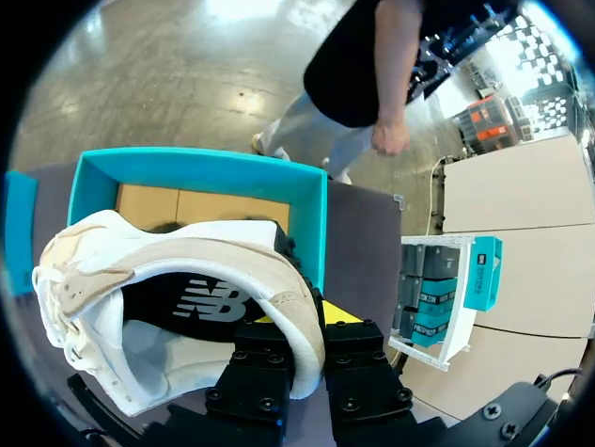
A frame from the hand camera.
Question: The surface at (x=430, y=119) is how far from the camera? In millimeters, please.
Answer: 2016

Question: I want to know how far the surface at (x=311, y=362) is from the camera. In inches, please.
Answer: 3

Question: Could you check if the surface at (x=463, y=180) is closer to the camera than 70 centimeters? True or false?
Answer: false

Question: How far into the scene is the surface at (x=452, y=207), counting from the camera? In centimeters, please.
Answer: 163

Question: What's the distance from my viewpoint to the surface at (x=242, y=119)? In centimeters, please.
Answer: 114

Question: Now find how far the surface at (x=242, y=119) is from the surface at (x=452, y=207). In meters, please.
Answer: 2.12

